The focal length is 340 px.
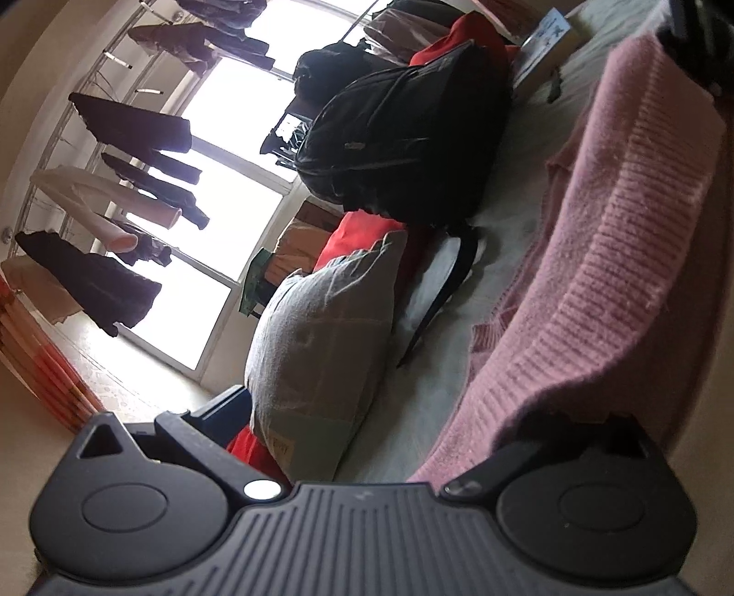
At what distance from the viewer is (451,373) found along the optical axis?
330 mm

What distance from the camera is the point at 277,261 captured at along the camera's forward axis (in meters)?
1.73

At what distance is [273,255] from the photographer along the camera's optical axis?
5.665ft

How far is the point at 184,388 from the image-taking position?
223.2 cm

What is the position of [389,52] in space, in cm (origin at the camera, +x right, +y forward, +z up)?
(15.0, 157.4, 148.6)

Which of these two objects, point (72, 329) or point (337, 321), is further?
point (72, 329)

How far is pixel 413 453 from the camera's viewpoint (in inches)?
12.45

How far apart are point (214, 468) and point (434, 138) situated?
44.5 cm

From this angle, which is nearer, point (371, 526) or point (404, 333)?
point (371, 526)

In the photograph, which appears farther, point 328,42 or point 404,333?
point 328,42

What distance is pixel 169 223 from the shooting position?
5.064ft

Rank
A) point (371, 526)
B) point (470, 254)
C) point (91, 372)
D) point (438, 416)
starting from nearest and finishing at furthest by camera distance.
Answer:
point (371, 526), point (438, 416), point (470, 254), point (91, 372)

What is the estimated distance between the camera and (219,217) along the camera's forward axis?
7.595ft

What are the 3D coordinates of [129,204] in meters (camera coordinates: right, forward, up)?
(-1.282, 1.481, 0.568)

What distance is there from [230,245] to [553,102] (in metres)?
2.35

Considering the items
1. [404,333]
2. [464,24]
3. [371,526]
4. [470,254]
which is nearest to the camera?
[371,526]

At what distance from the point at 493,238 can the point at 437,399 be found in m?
0.20

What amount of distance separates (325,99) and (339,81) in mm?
122

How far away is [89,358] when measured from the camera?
1712 millimetres

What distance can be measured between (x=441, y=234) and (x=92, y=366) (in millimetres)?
2246

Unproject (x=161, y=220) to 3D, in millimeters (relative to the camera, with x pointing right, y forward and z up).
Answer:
(-1067, 1528, 465)

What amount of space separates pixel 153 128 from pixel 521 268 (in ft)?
5.13

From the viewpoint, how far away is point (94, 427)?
70mm
